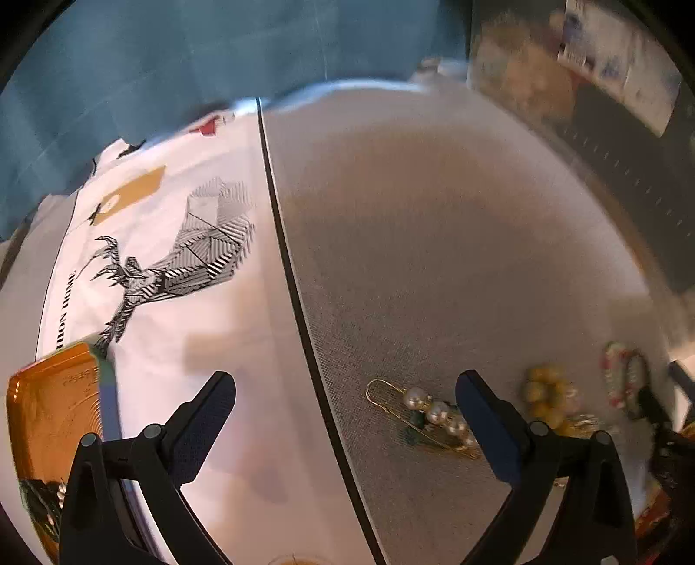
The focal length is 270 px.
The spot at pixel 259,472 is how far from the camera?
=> 11.6 centimetres.
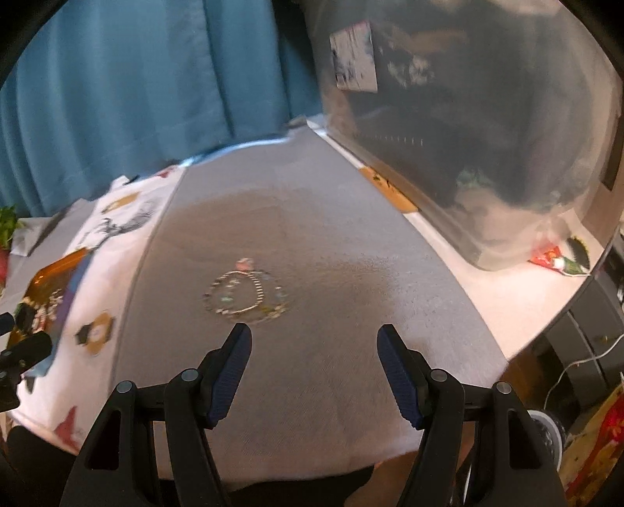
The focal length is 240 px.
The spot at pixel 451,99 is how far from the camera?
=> 15.5 centimetres.
